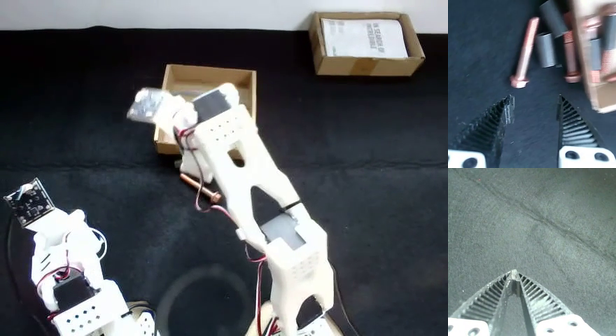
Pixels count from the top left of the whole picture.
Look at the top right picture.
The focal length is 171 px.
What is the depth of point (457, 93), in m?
0.218
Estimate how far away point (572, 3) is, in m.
0.166
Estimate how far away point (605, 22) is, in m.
0.181
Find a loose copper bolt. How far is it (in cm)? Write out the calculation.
Pixel: (525, 53)
Edge pixels: (516, 88), (539, 18)
Span in pixels = √((539 - 516)² + (88 - 18)²) = 74 px
Actual span ≈ 8.5 cm
Distance from the camera = focal length × actual span / span in pixels = 171 × 8.5 / 74 = 19.6 cm
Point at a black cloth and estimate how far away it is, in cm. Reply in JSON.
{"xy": [449, 42], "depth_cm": 19.4}
